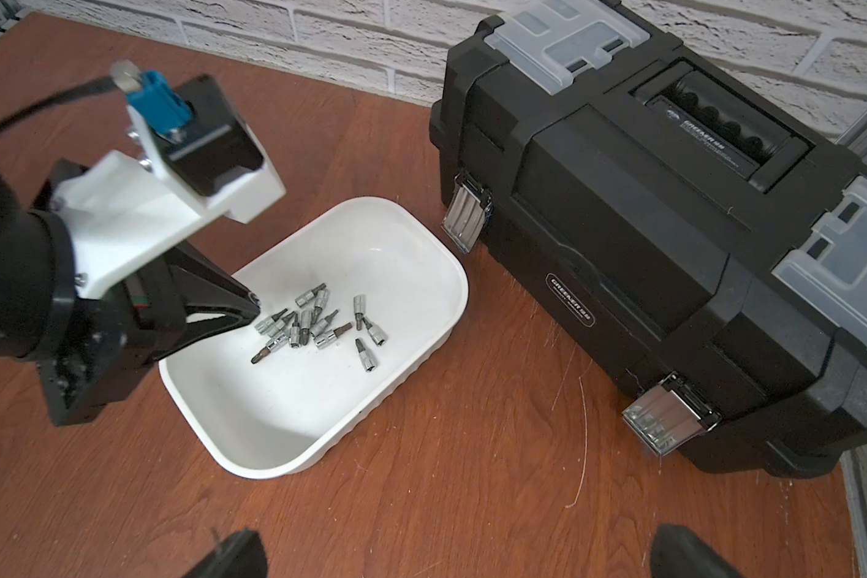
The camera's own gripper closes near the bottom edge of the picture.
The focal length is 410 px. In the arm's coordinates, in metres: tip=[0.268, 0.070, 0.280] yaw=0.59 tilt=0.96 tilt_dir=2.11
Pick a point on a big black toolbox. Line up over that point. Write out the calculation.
Big black toolbox: pixel (769, 293)
Going straight down, the gripper lands at: (436, 557)
Gap right in the picture ≈ 0.193 m
Gap up in the picture ≈ 0.133 m
Picture right, in the arm's axes = (cos(yaw), sin(yaw)) = (cos(0.59), sin(0.59)) = (0.831, 0.556)
Picture up, in the arm's axes = (-sin(yaw), cos(yaw)) = (-0.556, 0.831)
Move = gap right · picture right + gap up · picture up = 0.193 · (0.831, 0.556) + 0.133 · (-0.556, 0.831) = (0.086, 0.218) m
Goal = tip + move = (0.268, 0.070) + (0.086, 0.218) = (0.354, 0.288) m
Length of the move = √(0.086² + 0.218²) = 0.234 m
Lined up already (within 0.02 m)? 0.234 ≥ 0.02, so no
